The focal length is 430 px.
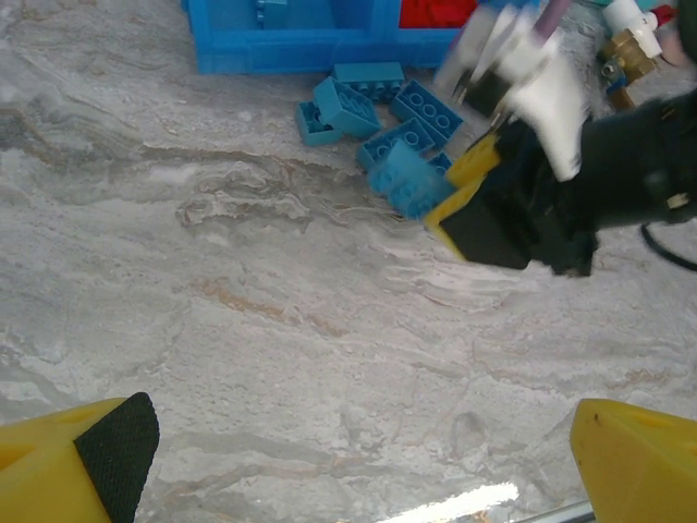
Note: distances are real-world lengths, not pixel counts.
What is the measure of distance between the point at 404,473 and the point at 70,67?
0.417 m

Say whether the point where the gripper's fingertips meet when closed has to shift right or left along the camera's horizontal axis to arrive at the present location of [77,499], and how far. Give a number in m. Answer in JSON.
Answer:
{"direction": "left", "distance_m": 0.047}

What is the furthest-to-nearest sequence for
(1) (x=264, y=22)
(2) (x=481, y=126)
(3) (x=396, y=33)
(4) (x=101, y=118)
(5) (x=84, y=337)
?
1. (2) (x=481, y=126)
2. (1) (x=264, y=22)
3. (3) (x=396, y=33)
4. (4) (x=101, y=118)
5. (5) (x=84, y=337)

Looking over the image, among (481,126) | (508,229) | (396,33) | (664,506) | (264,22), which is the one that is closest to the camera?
(664,506)

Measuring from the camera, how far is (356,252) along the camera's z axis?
1.185ft

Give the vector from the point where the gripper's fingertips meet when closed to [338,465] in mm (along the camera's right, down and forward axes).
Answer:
(-13, 114, 218)

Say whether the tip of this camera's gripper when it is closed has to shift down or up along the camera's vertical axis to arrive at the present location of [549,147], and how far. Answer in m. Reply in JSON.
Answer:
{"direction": "up", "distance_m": 0.089}

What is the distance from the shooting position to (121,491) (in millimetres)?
82

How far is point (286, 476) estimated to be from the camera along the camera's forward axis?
301 millimetres

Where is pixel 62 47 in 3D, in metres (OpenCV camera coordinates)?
(-0.238, -0.176, 0.346)

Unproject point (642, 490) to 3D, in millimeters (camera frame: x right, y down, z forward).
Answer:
(48, 38, 71)

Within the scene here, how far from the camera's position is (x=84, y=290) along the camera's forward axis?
300 mm

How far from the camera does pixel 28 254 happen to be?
0.298 metres

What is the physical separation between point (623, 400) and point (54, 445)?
445 mm

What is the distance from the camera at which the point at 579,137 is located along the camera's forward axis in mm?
208

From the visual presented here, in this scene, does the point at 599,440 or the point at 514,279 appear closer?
the point at 599,440

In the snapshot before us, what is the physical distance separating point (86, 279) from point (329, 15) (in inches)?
12.87

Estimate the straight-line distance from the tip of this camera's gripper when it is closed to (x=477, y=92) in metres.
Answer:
0.158

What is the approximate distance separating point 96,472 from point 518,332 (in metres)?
0.361

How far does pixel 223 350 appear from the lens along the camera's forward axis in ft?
1.027

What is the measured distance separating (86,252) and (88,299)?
3.5cm

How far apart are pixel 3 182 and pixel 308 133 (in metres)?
0.228

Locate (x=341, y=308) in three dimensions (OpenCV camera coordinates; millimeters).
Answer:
(-10, 37, 344)

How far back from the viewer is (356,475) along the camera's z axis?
1.026 feet

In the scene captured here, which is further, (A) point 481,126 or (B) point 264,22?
(A) point 481,126

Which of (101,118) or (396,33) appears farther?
(396,33)

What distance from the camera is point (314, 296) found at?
1.120 ft
